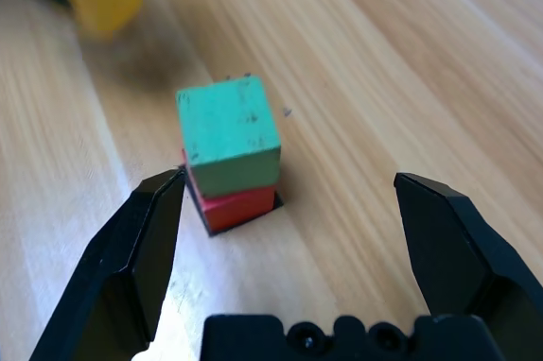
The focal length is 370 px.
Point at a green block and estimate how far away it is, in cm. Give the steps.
Position in the image: (227, 123)
Edge pixels: (219, 82), (241, 190)
Apparent size = √((241 - 219)² + (190 - 82)²) = 110 px
Physical size ≈ 5.5 cm
Depth = focal length × physical size / apparent size = 370 × 5.5 / 110 = 18.5 cm
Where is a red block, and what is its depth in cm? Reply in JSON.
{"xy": [224, 213], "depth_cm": 20.8}
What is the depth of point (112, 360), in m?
0.077
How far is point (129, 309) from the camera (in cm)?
8.4
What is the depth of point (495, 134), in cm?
25.3
